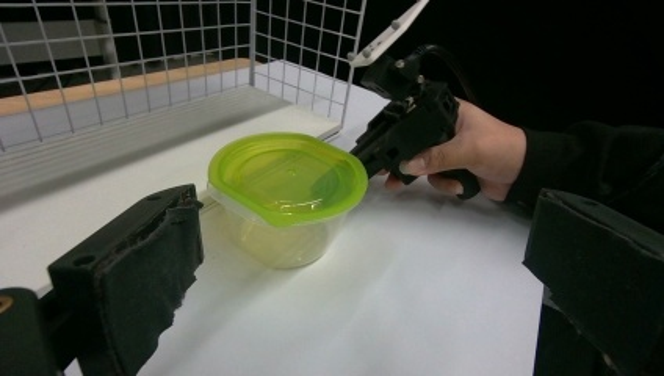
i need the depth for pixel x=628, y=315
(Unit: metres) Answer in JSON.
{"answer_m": 0.064}

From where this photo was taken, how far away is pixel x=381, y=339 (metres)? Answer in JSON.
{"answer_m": 0.209}

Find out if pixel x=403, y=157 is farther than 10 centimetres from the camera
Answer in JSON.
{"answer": true}

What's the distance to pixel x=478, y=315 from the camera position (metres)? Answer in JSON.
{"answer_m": 0.235}

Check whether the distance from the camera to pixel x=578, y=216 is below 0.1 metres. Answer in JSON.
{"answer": true}

